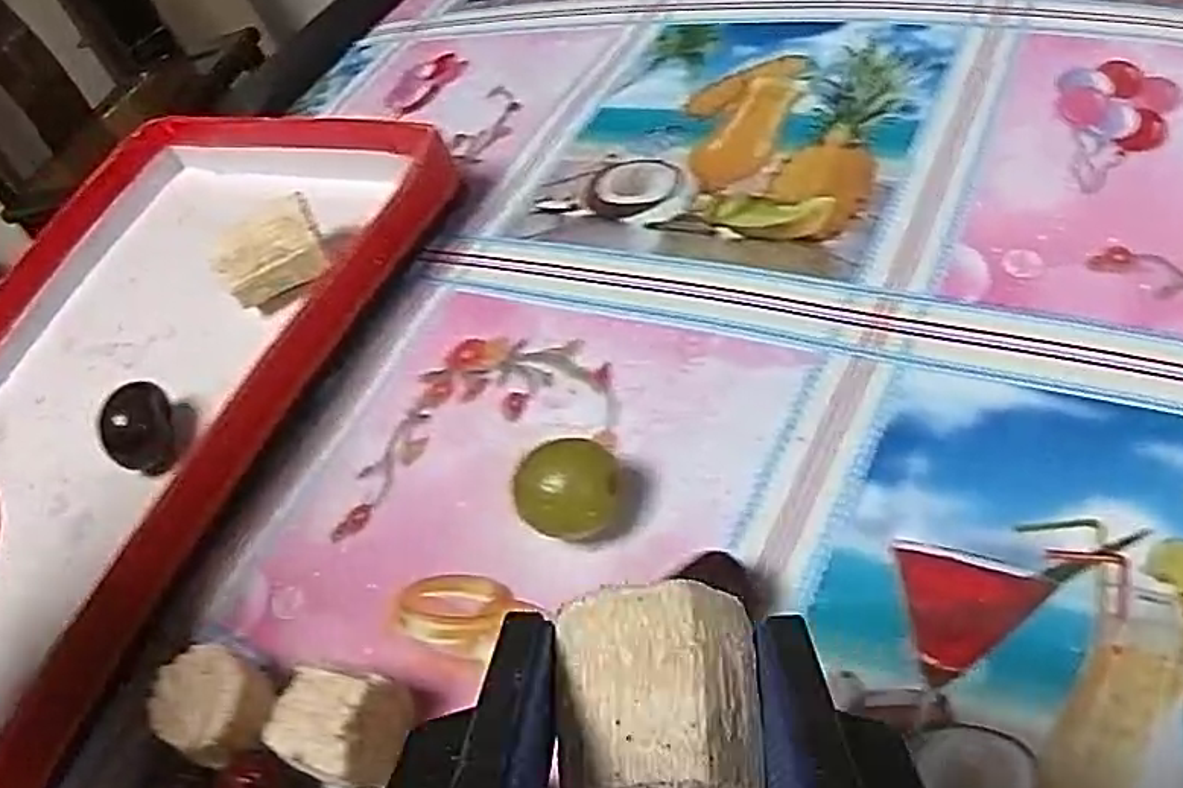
Q: With the camera at the origin and axes x right, y down, z forward, what are the coordinates of the green grape in m?
A: -0.018, 0.019, 0.206
